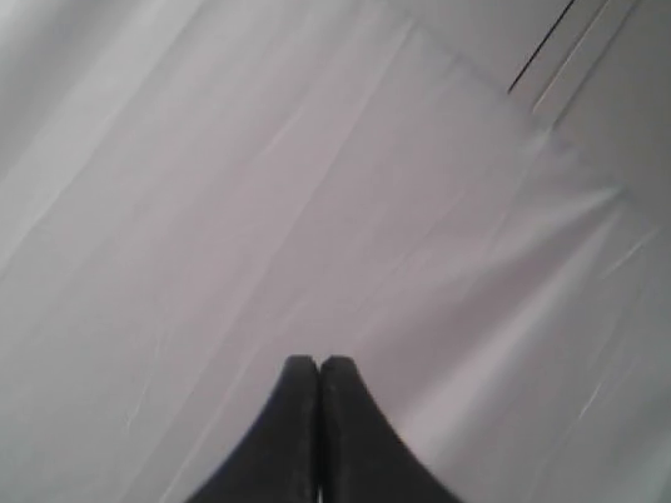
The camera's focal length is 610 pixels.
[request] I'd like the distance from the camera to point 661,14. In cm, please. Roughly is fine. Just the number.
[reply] 86
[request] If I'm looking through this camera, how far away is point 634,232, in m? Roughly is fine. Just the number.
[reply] 0.82
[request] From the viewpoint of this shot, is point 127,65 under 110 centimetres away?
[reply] yes
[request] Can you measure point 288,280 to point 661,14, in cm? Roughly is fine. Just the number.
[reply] 63
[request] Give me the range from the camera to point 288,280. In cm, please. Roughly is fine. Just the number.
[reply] 75
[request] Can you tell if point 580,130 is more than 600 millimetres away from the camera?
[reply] yes
